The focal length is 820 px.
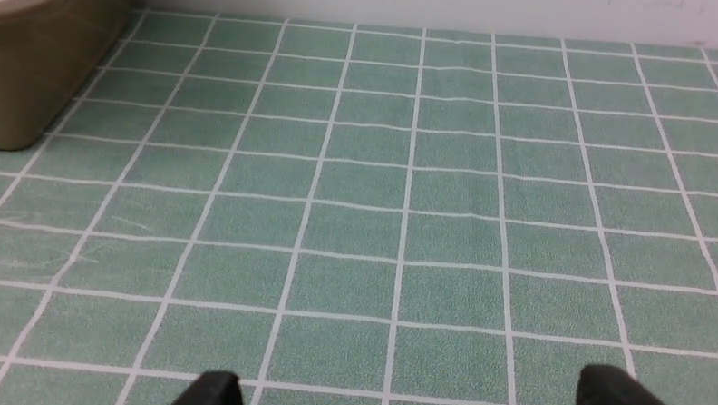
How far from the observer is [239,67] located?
1.707 feet

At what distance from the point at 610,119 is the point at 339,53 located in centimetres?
17.8

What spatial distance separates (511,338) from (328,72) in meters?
0.24

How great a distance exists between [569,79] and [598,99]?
2.7 cm

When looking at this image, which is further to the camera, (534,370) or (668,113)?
(668,113)

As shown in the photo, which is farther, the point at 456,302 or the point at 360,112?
the point at 360,112

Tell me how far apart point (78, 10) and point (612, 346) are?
31.5cm

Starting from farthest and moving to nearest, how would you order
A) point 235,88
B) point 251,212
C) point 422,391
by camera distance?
1. point 235,88
2. point 251,212
3. point 422,391

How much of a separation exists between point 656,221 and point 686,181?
45 millimetres

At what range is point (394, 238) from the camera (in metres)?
0.39

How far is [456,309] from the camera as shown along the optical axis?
352mm

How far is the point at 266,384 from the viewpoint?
316 mm

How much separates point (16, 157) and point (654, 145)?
0.34 meters

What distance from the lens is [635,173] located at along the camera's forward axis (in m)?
0.44

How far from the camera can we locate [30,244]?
0.38 m

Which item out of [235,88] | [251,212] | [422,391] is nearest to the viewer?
[422,391]

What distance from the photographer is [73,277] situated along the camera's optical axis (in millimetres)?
361

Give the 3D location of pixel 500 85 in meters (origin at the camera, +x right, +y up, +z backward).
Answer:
(0.089, 0.073, -0.512)

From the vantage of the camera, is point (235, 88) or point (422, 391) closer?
point (422, 391)

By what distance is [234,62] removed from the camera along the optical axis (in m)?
0.53

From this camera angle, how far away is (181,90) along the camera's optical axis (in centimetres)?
49.4

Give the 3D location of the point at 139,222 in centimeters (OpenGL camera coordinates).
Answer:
(-10.4, -0.9, -39.3)

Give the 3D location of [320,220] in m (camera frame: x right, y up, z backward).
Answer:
(-0.019, -0.009, -0.398)
